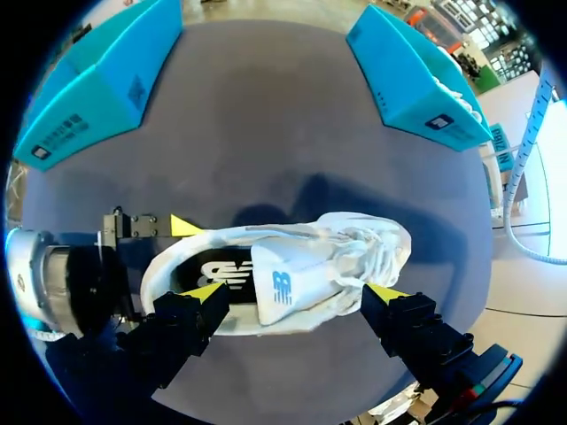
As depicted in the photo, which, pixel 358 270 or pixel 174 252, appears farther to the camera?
pixel 358 270

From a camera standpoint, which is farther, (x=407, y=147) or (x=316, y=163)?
(x=407, y=147)

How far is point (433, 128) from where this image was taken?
275 millimetres

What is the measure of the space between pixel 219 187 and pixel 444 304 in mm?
523

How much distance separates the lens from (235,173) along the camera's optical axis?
0.213m

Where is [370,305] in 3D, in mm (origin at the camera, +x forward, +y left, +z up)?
(87, -41, -48)

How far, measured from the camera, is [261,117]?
8.94 inches

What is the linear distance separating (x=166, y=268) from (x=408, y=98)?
0.372 meters

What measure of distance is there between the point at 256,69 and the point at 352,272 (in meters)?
0.323

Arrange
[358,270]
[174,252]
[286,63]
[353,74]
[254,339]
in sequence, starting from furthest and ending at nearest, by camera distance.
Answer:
[353,74] → [286,63] → [254,339] → [358,270] → [174,252]

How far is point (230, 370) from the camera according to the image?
184 millimetres

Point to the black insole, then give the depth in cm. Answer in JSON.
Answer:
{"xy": [209, 274], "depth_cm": 15.6}

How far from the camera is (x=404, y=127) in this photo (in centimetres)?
28.6

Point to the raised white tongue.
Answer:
(281, 288)

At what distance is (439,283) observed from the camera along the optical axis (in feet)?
0.992

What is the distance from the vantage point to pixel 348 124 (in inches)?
10.39

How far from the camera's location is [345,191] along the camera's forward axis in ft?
0.820

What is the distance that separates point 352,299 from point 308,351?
0.484 feet

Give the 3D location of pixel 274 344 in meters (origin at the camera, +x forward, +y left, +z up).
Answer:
(0.205, 0.029, -0.169)
